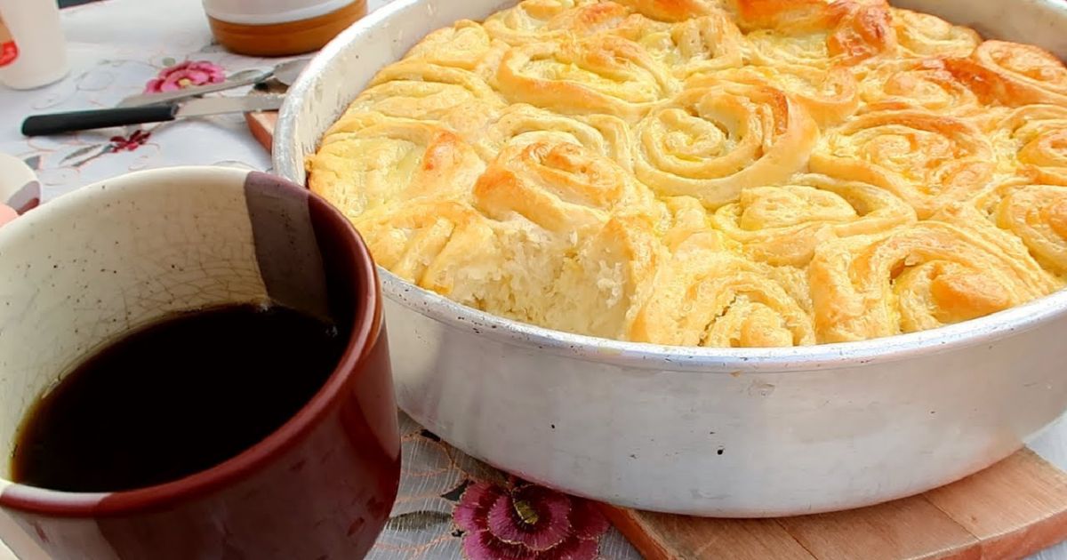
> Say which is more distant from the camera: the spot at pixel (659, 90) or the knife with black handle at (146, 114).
The knife with black handle at (146, 114) is more distant.
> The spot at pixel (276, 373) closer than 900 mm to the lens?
yes
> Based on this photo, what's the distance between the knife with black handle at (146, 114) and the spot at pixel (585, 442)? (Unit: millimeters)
Approximately 468 mm.
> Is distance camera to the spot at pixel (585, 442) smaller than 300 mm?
no
